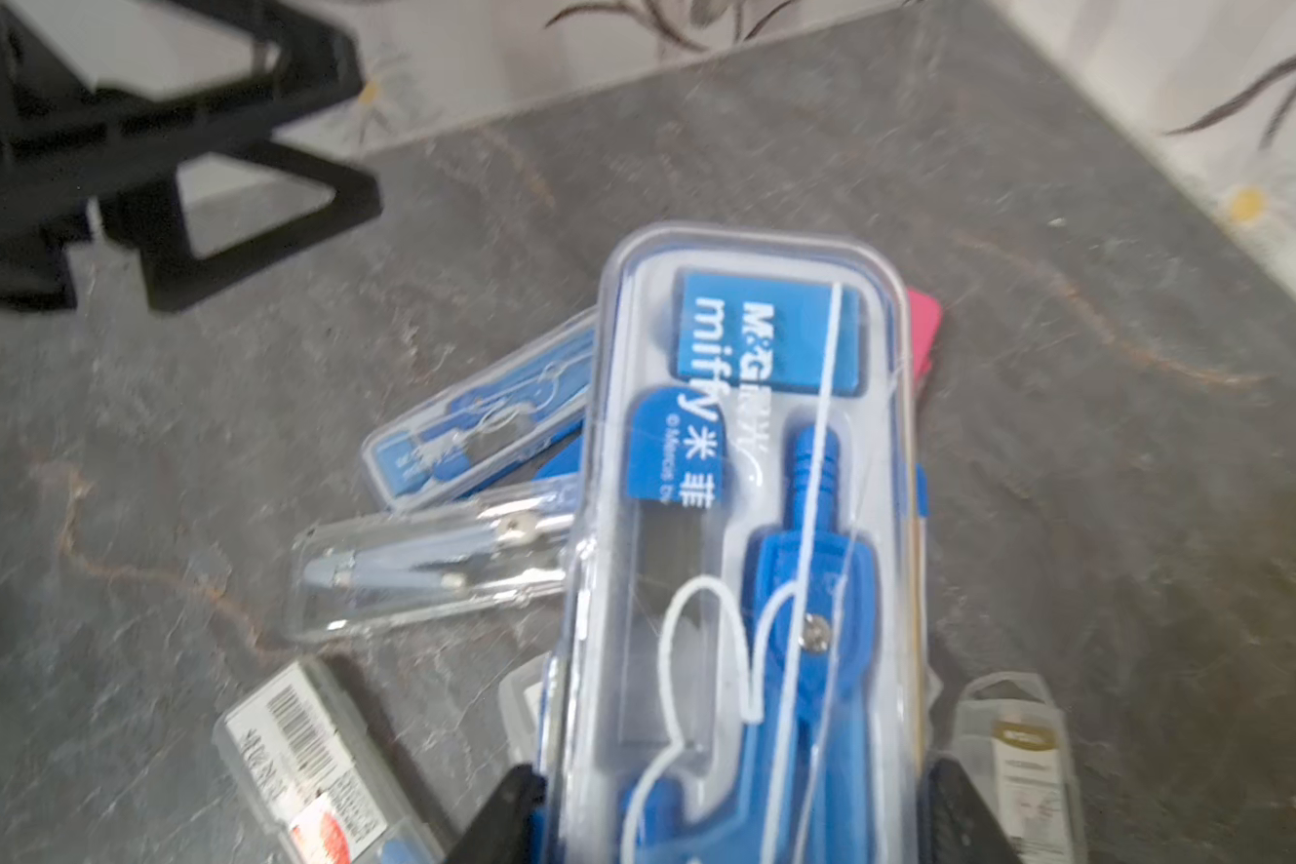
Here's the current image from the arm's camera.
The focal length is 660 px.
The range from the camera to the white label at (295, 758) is 26 centimetres.
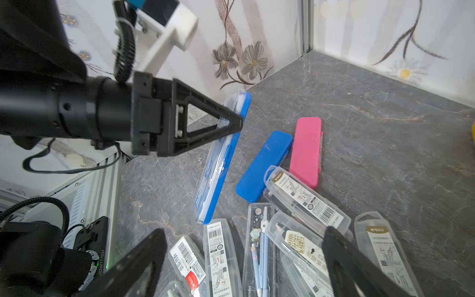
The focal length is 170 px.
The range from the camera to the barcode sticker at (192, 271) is 26 centimetres.
